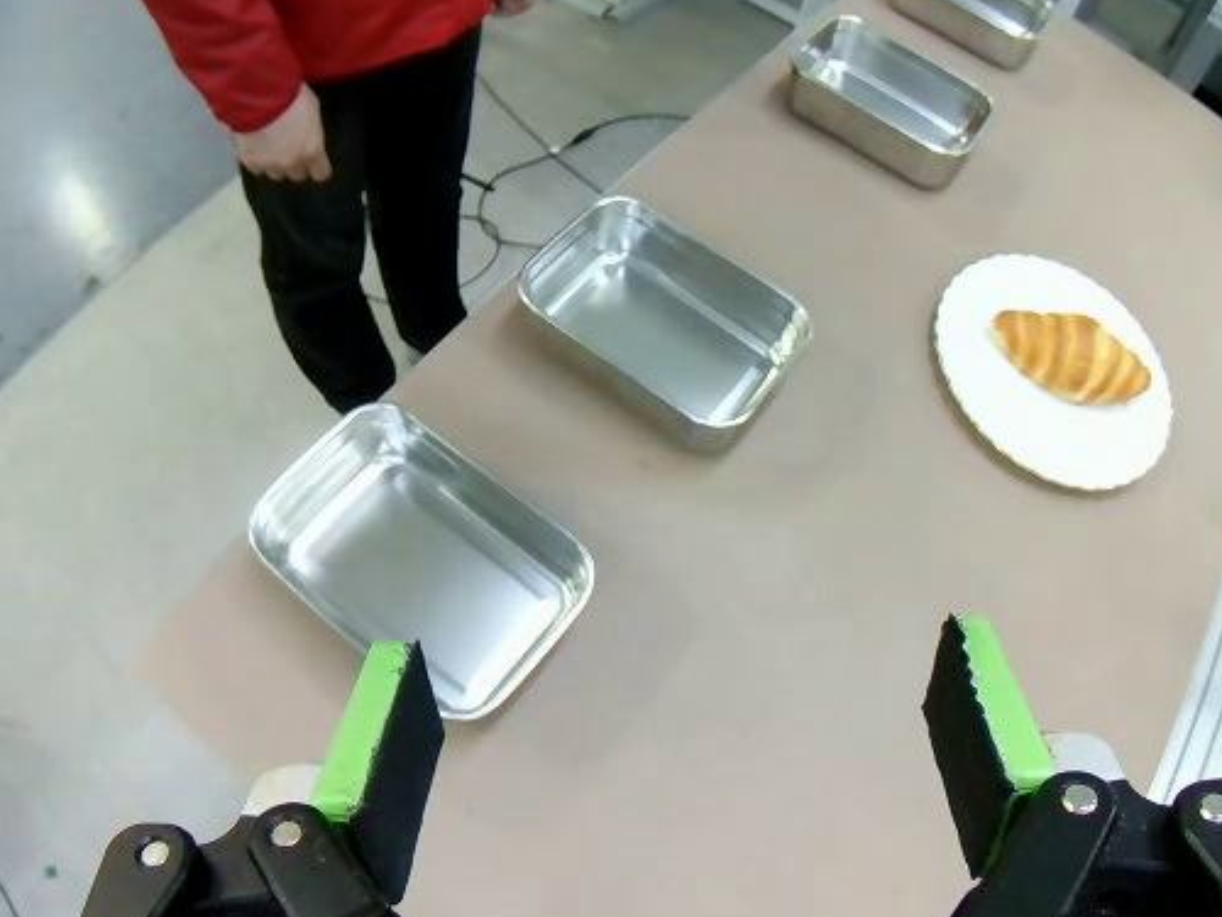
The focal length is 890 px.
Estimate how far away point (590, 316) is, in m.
0.64
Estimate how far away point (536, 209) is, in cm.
188.0
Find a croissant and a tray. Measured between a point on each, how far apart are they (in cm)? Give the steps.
Croissant: at (1061, 350), depth ≈ 63.8 cm
Tray: at (387, 529), depth ≈ 54.6 cm
Offset in the image plane ≈ 51.0 cm
Depth offset = 63.8 − 54.6 = 9.2 cm
Straight-line distance = √(offset in the image plane² + depth offset²) = √(51.0² + 9.2²) = 51.8 cm
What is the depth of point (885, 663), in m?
0.54
